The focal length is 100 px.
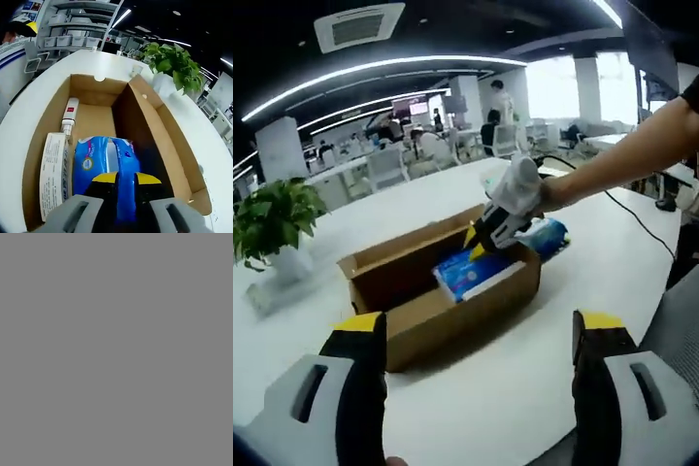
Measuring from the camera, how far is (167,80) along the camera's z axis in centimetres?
46.3

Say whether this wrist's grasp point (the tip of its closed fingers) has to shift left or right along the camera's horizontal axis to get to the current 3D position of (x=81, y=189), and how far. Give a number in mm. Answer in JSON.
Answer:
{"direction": "left", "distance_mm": 69}

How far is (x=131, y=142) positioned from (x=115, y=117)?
0.11 m

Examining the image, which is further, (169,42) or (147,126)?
(169,42)

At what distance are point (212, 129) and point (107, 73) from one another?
82.4 cm

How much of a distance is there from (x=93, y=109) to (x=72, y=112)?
3.03 inches

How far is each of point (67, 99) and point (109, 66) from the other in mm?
551

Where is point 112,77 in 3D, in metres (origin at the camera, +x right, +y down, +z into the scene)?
(-0.024, -0.205, 0.511)

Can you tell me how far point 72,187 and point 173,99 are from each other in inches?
25.63

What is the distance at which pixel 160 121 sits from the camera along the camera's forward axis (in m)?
0.28

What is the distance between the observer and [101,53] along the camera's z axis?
43.58 inches

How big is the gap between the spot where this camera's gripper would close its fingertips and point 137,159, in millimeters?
24

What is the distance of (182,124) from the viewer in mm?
376

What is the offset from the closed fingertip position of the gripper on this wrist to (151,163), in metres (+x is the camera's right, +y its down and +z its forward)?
(0.024, -0.001, 0.002)

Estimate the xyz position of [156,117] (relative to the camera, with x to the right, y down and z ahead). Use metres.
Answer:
(0.106, 0.001, 0.263)

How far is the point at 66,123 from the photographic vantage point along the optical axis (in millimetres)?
185

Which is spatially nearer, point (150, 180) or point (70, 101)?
point (150, 180)

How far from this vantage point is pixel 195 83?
368 mm

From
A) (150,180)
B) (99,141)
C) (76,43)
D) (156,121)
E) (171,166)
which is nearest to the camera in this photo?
(150,180)

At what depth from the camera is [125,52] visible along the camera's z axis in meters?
4.43

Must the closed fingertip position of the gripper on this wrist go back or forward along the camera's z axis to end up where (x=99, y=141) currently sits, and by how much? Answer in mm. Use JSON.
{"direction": "forward", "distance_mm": 23}

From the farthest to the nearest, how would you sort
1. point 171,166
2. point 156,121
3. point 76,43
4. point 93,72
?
point 76,43
point 93,72
point 156,121
point 171,166

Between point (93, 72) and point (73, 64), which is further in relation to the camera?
point (73, 64)

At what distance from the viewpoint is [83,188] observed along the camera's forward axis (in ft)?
0.32

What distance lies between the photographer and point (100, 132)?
0.734ft

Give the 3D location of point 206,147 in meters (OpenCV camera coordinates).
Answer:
(0.399, 0.130, 0.310)

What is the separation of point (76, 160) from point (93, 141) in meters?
0.04
